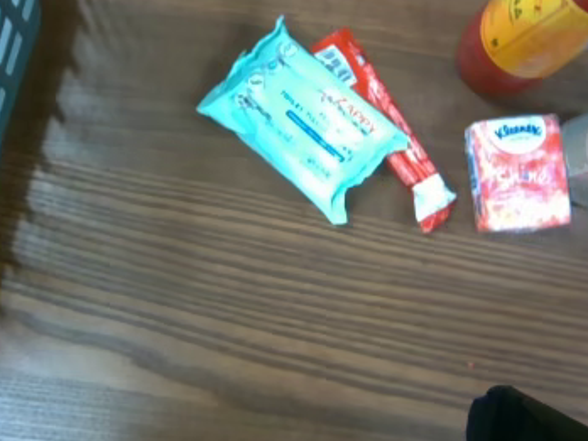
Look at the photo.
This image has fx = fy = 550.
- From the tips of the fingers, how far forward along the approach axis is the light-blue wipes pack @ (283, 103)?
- Approximately 28.6 centimetres
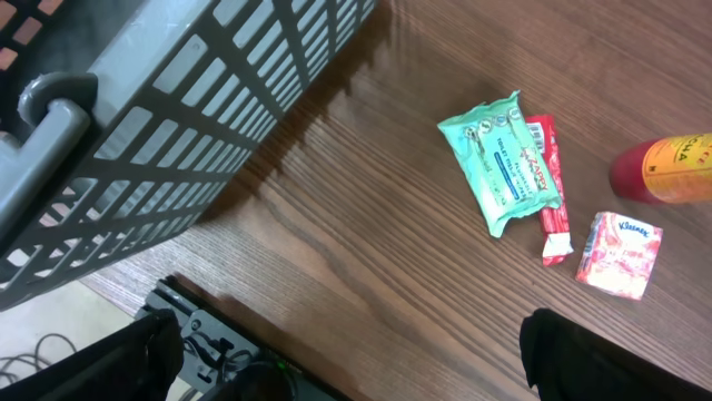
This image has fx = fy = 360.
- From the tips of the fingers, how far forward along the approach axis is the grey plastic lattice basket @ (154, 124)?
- Approximately 8.3 centimetres
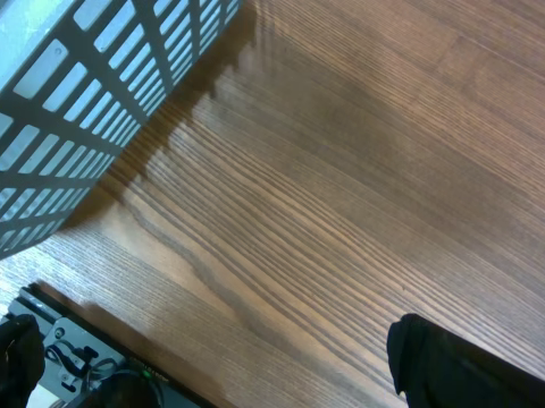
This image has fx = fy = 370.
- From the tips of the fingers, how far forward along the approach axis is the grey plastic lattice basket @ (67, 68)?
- Approximately 9.7 centimetres
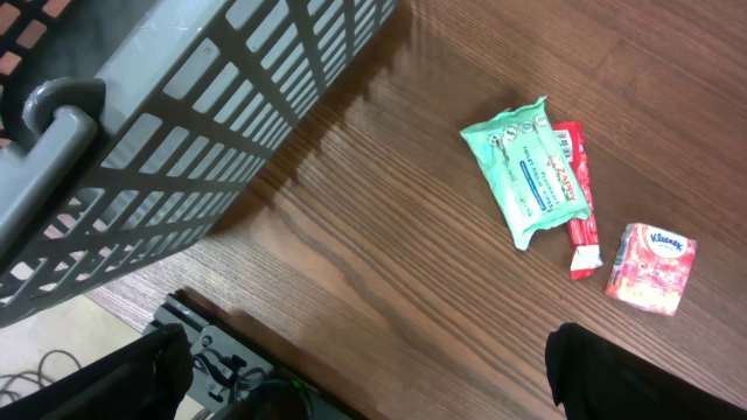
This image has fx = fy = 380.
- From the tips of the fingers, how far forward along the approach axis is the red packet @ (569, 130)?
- Approximately 29.6 centimetres
